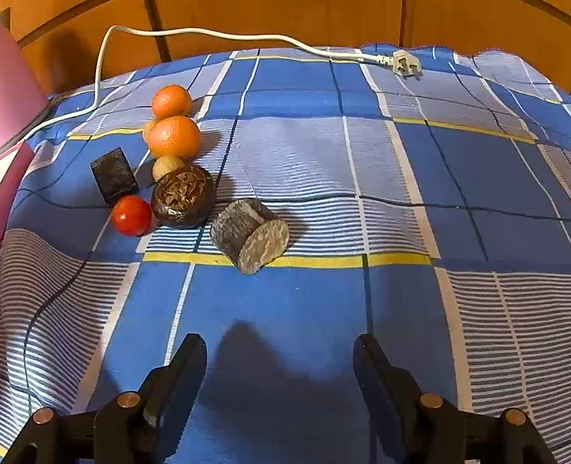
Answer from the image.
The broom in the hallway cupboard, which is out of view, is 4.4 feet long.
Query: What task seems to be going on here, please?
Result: A gripper appears to be reaching toward a group of small objects, perhaps to pick one up.
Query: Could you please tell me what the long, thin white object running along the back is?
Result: A white cable
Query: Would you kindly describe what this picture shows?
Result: A two-fingered gripper is above a blue striped cloth with a cluster of small round orange, red and brown objects, a dark block and a white cable.
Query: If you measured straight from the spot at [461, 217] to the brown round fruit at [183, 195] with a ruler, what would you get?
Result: 17.3 centimeters.
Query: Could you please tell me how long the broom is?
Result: 4.4 feet
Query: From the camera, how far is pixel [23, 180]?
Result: 21.3 centimeters.
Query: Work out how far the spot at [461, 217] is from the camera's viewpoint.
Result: 17.5 centimeters.
